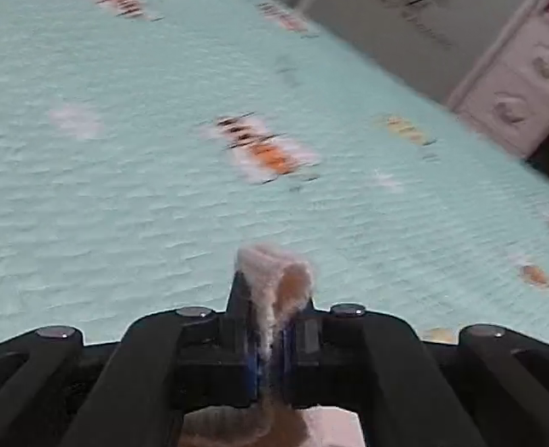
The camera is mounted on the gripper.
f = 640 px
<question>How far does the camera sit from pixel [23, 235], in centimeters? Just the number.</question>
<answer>45.3</answer>
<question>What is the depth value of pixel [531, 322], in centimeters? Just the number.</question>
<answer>87.5</answer>
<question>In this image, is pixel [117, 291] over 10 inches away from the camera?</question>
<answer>yes</answer>
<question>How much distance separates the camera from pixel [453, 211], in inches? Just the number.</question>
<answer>39.8</answer>
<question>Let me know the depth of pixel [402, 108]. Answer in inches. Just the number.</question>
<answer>50.1</answer>
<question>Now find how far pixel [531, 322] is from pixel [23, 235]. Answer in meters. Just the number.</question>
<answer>0.719</answer>
